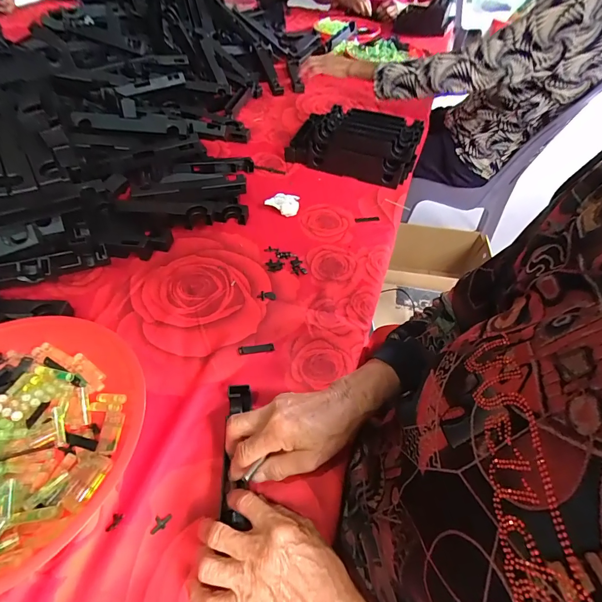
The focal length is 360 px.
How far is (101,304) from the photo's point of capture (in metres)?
0.513

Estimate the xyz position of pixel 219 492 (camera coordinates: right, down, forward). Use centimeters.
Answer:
(-8.0, 18.9, 35.7)

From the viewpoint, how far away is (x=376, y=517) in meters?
0.308

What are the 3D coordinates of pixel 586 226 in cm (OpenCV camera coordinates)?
(18.1, -4.8, 23.0)

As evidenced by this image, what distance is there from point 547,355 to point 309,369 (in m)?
0.294

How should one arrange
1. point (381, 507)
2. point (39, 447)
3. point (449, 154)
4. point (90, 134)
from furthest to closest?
point (449, 154) → point (90, 134) → point (39, 447) → point (381, 507)

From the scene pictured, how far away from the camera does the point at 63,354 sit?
405mm

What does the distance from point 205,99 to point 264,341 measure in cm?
80.3

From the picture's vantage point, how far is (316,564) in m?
0.278

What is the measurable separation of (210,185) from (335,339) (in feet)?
1.215

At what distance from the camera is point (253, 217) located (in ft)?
2.179

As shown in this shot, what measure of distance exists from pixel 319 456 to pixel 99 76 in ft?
3.189

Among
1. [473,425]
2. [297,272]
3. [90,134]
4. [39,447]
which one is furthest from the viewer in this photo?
[90,134]

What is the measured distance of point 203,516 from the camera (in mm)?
345

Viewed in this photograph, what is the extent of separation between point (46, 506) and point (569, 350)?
0.431 metres

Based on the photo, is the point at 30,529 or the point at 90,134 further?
the point at 90,134

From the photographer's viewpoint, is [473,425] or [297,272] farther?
[297,272]

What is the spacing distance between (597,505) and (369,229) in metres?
0.558

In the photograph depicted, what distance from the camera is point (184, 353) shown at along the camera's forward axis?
0.458 meters

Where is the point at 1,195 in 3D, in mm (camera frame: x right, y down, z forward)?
(-400, -140, 483)

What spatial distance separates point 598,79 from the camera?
2.757ft

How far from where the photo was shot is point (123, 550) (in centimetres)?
32.1

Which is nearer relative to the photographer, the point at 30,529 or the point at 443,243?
the point at 30,529
